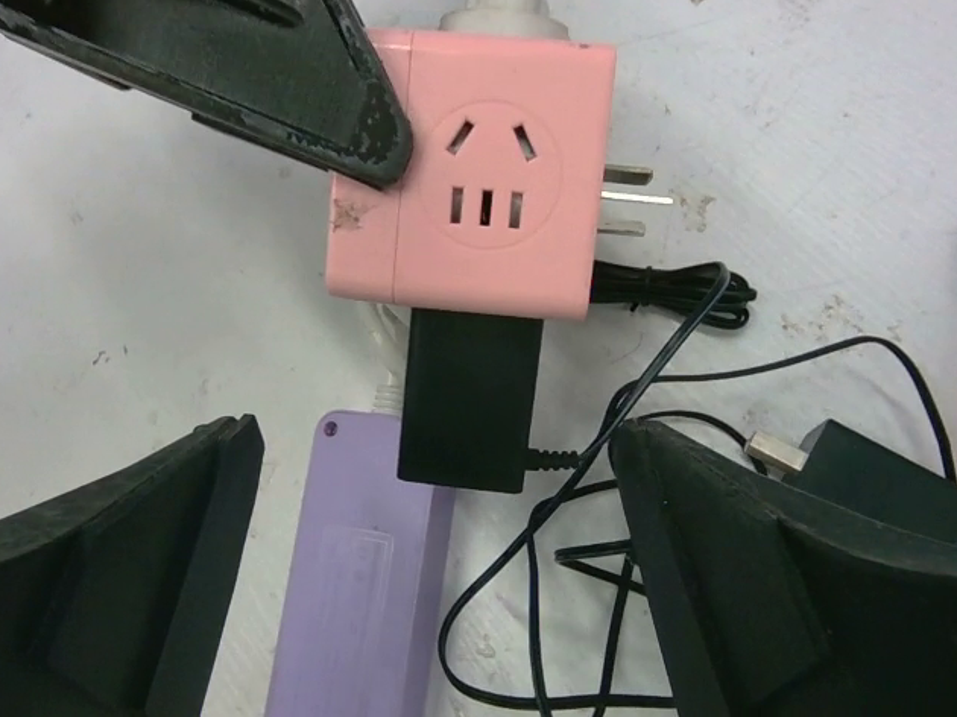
Moving a pointer leftward across the image, is the pink adapter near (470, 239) reached after the black plug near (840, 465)?
Yes
Tap the pink adapter on its left side, camera view. Does the pink adapter end up farther or closer, relative to the black plug?
Closer
